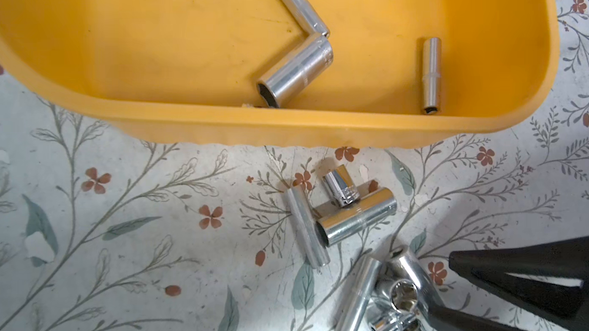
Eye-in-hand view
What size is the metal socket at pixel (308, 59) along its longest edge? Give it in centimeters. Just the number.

5.0

